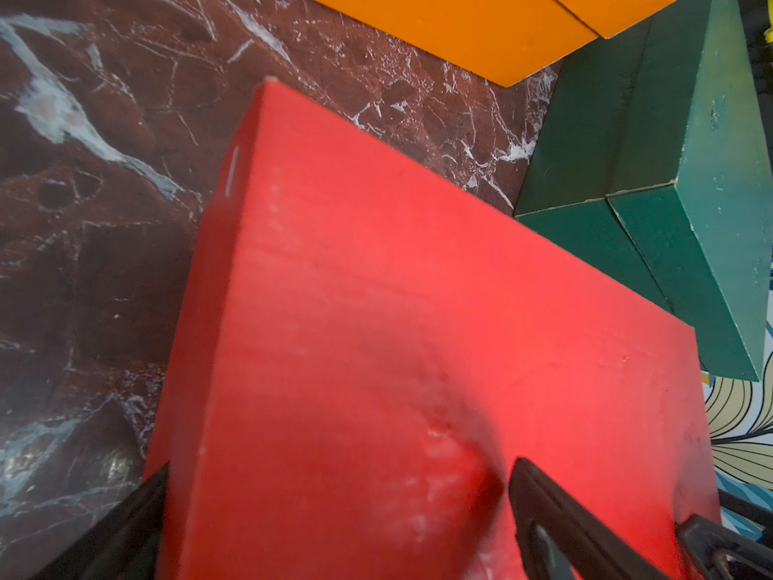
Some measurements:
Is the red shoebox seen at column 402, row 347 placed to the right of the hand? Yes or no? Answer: Yes.
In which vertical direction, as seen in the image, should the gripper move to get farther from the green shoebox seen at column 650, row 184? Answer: down
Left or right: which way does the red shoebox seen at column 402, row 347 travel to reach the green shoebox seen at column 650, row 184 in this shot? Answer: right
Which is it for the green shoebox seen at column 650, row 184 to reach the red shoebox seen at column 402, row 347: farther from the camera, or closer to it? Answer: closer
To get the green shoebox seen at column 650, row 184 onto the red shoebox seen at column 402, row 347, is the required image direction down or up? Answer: down
